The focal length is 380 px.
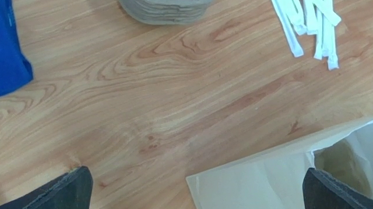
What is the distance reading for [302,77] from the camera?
529mm

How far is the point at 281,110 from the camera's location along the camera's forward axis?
0.509 m

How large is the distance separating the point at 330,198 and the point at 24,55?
410mm

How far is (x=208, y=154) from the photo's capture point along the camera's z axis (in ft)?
1.539

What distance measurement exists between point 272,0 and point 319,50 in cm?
9.8

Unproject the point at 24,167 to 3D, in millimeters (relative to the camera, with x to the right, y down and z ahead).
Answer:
(-176, 70, 414)

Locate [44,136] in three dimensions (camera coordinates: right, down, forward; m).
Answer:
(-0.159, 0.036, 0.427)

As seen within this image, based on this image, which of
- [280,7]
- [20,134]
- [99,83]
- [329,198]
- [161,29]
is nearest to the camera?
[329,198]

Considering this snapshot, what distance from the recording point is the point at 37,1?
46.2cm

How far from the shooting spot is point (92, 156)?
434 millimetres

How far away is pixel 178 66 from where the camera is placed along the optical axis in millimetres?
488

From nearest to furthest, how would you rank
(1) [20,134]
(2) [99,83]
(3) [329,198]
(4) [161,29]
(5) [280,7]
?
(3) [329,198] < (1) [20,134] < (2) [99,83] < (4) [161,29] < (5) [280,7]

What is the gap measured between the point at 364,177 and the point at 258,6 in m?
0.271

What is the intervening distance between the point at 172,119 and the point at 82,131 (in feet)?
0.354

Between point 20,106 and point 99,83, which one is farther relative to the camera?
point 99,83

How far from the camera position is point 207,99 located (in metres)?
0.486

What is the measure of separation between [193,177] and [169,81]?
0.123 m

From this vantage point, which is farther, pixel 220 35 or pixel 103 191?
pixel 220 35

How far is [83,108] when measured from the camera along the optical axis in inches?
17.52

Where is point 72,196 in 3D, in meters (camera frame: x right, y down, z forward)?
(-0.038, 0.031, 0.126)

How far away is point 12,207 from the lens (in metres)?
0.100

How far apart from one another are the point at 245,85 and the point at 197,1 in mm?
141

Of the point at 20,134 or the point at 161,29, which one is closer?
the point at 20,134
